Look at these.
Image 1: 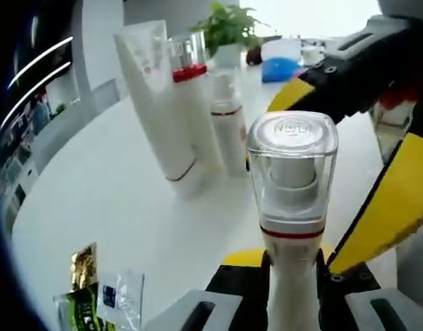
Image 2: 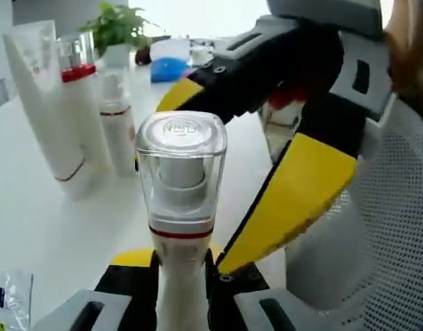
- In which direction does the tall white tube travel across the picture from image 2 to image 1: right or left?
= right
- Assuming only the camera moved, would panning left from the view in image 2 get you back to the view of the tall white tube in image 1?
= yes
